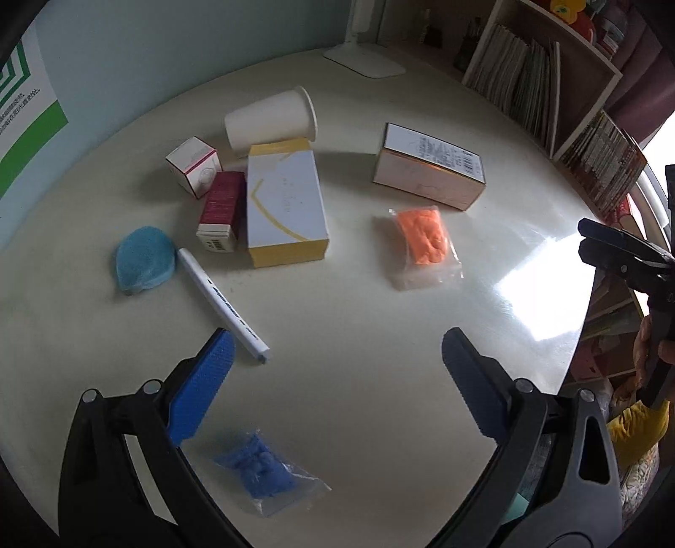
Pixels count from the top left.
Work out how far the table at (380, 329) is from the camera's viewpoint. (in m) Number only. 0.200
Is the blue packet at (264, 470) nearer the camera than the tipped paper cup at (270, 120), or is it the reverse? blue packet
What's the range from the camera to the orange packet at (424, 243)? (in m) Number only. 0.217
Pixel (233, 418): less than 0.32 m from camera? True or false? True.
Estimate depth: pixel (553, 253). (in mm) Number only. 262
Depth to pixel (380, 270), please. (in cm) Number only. 22.1
